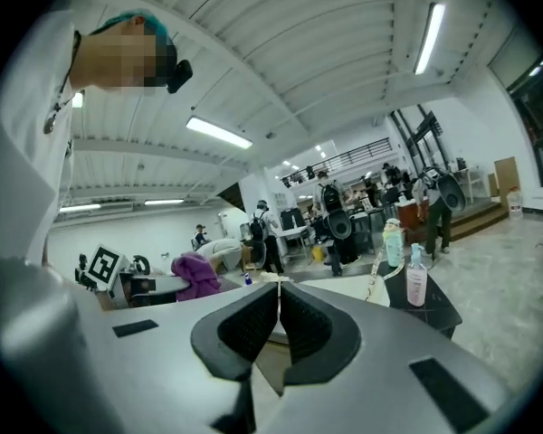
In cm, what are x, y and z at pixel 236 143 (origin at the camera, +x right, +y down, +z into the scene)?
(-59.5, -124.1, 210.9)

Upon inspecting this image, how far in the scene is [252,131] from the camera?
7.744ft

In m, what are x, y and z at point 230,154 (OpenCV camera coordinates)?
(-0.954, -1.441, 2.917)

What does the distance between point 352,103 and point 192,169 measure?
3.79 meters

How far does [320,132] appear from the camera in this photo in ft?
8.30

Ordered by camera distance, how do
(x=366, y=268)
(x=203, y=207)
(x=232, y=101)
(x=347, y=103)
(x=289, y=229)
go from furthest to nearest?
(x=203, y=207), (x=289, y=229), (x=347, y=103), (x=232, y=101), (x=366, y=268)

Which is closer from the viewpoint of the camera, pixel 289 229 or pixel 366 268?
pixel 366 268

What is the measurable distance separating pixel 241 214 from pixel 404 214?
4513 mm

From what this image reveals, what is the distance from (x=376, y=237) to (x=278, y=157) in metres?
2.94

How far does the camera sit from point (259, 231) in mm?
2307

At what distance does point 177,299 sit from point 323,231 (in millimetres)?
3293

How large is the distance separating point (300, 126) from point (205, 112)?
164.4cm

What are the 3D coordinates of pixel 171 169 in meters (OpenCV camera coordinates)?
(-2.281, -1.068, 2.640)

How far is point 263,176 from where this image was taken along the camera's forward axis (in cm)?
349.7

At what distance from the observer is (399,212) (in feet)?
6.29

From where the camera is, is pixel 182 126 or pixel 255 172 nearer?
pixel 182 126

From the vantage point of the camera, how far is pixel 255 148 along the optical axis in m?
3.00

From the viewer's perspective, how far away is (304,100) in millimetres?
1800

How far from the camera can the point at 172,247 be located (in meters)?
3.94

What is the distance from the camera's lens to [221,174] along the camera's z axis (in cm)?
377.8

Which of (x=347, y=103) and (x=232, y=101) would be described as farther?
(x=347, y=103)

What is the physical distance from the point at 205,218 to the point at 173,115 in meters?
3.81

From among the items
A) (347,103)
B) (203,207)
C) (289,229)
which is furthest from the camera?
(203,207)
